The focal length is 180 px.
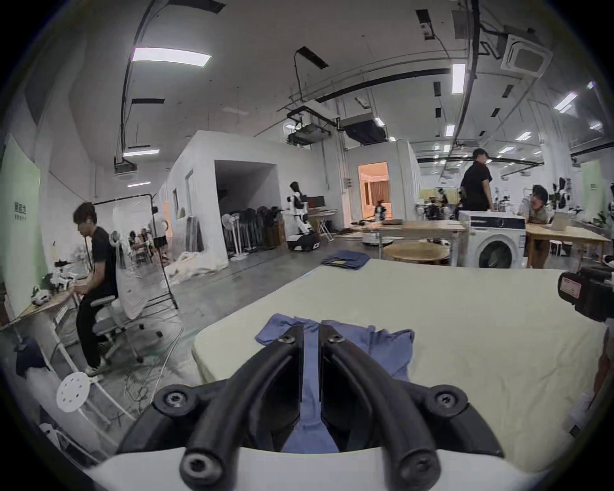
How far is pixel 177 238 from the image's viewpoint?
3.922 metres

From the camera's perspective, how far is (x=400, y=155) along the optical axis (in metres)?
5.139

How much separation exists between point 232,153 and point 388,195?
548.1 centimetres

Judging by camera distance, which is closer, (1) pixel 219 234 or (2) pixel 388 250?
(2) pixel 388 250

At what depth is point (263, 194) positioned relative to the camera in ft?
17.559

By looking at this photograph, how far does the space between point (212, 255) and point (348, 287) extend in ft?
11.450

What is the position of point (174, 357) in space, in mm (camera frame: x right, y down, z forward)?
(-1024, 861, 990)

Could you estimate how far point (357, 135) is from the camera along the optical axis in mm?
4836

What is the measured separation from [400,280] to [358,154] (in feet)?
20.730

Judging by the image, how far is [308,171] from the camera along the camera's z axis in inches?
229.76

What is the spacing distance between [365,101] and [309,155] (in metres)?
3.513

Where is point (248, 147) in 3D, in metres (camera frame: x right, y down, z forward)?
(-1.510, -2.534, 4.086)

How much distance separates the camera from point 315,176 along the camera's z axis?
19.865 feet

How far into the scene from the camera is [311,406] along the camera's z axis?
0.889ft

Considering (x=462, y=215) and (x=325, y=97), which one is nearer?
(x=462, y=215)

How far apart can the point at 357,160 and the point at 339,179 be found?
43.00 inches

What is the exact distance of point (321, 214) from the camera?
4.987m

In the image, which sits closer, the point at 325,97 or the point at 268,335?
the point at 268,335

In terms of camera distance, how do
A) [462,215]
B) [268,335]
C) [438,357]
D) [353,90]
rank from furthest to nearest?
1. [353,90]
2. [462,215]
3. [268,335]
4. [438,357]

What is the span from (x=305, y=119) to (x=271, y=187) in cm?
250.8

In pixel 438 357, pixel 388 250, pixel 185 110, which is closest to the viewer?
pixel 438 357

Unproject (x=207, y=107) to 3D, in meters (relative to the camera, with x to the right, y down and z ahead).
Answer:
(-3.484, -4.863, 4.533)

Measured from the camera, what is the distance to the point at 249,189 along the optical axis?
18.382 ft
